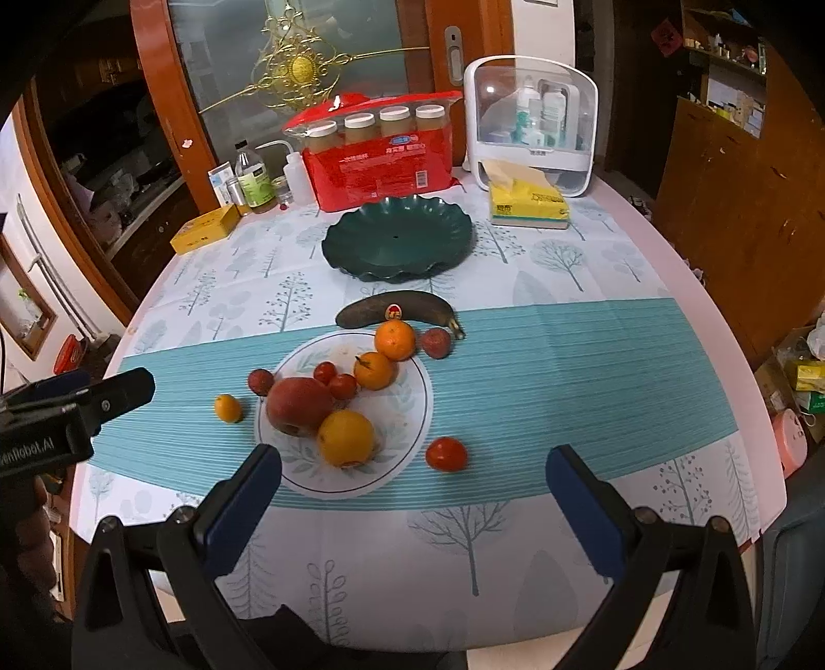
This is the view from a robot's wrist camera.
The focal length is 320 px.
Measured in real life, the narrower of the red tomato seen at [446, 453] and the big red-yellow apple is the red tomato.
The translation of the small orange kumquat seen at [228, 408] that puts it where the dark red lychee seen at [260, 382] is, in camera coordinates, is 3.4 cm right, 2.9 cm up and 2.1 cm forward.
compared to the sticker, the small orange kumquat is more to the left in this shot.
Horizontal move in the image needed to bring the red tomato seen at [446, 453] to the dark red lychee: left.
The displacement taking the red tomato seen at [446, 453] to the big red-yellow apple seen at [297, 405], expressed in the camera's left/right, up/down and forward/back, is 13.3 cm left, 3.9 cm up and 1.1 cm forward.
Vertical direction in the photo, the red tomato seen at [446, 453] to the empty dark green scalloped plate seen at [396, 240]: up.
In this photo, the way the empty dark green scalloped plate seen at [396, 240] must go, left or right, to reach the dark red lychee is left.
